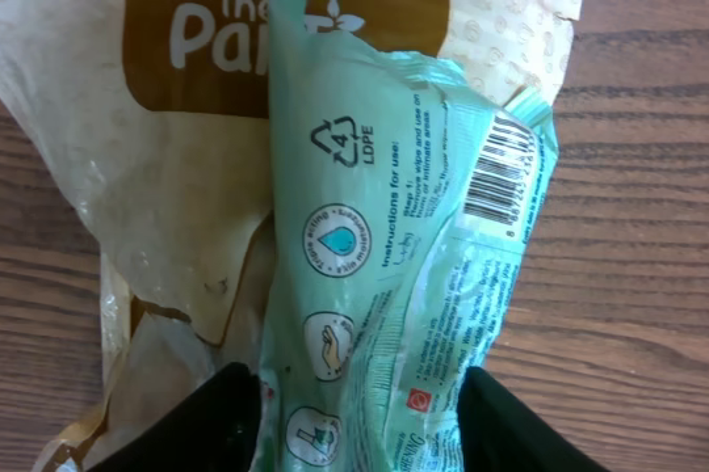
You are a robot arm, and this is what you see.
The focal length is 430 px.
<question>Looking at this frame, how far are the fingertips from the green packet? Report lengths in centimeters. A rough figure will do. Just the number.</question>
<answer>5</answer>
